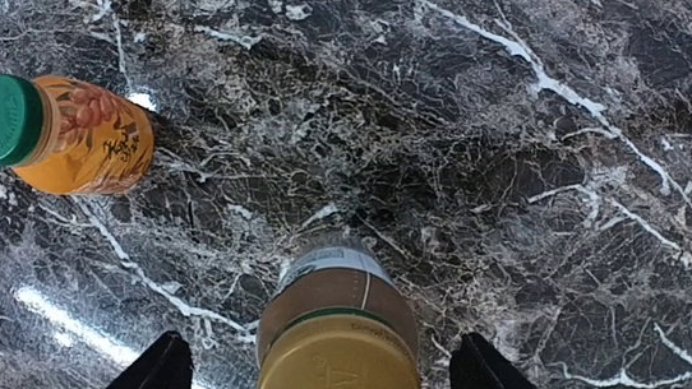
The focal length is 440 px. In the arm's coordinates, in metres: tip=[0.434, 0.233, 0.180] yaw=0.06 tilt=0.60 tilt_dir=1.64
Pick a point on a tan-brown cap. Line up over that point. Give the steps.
Tan-brown cap: at (340, 380)
Going straight down, the gripper lands at: (322, 358)
Error right in the image ≈ 0.005 m
Error up in the image ≈ -0.004 m
Image right, in the arm's axes = (cos(yaw), sin(yaw)) = (cos(0.06), sin(0.06)) = (0.998, 0.060)
Image up, in the arm's axes = (-sin(yaw), cos(yaw)) = (-0.060, 0.998)
Move = error right · image right + error up · image up = 0.005 · (0.998, 0.060) + (-0.004) · (-0.060, 0.998) = (0.005, -0.004) m
New position = tip + move = (0.434, 0.233) + (0.005, -0.004) = (0.439, 0.229) m
Length of the move = √(0.005² + (-0.004)²) = 0.006 m
Lined up before the move (within 0.02 m)? 0.006 < 0.02, so yes
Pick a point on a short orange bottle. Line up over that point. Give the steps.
Short orange bottle: at (70, 138)
Going straight down, the gripper lands at: (322, 358)
Error right in the image ≈ -0.117 m
Error up in the image ≈ 0.065 m
Image right, in the arm's axes = (cos(yaw), sin(yaw)) = (cos(0.06), sin(0.06)) = (0.998, 0.060)
Image up, in the arm's axes = (-sin(yaw), cos(yaw)) = (-0.060, 0.998)
Move = error right · image right + error up · image up = -0.117 · (0.998, 0.060) + 0.065 · (-0.060, 0.998) = (-0.121, 0.058) m
New position = tip + move = (0.434, 0.233) + (-0.121, 0.058) = (0.313, 0.291) m
Length of the move = √((-0.121)² + 0.058²) = 0.134 m
Lined up before the move (within 0.02 m)? 0.134 ≥ 0.02, so no
